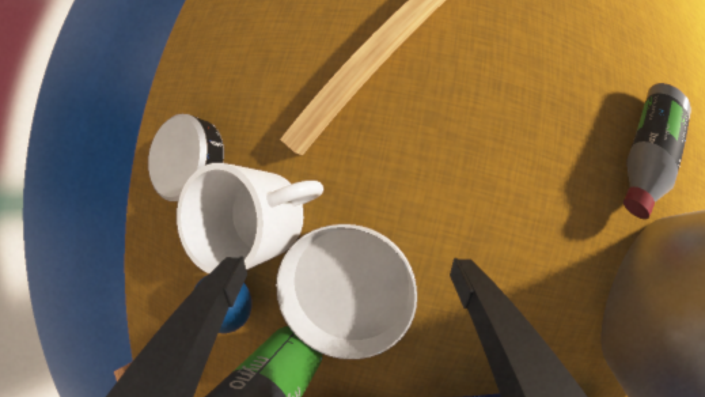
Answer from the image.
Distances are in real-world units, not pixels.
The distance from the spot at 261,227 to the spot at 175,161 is 0.13 metres.
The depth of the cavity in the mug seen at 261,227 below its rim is 0.07 metres.
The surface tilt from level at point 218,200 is 89°.
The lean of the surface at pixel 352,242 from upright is 90°.
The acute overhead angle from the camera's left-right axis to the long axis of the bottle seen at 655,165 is 55°.
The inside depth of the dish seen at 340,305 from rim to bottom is 0.02 metres.
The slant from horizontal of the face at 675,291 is 83°.
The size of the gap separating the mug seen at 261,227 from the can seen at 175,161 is 0.02 metres.
